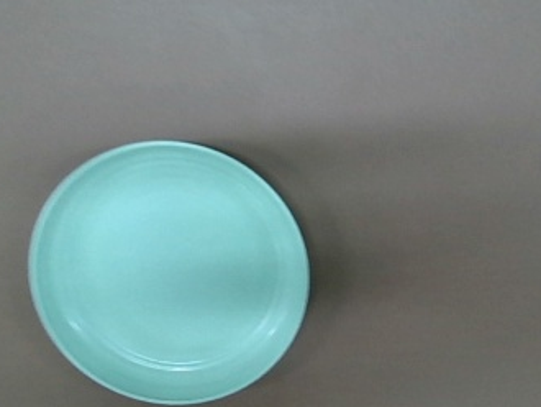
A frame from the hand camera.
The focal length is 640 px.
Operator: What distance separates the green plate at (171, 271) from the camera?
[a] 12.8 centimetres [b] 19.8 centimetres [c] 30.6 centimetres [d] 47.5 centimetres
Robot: d
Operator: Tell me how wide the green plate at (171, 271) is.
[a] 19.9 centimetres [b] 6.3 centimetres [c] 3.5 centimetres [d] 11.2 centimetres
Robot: a
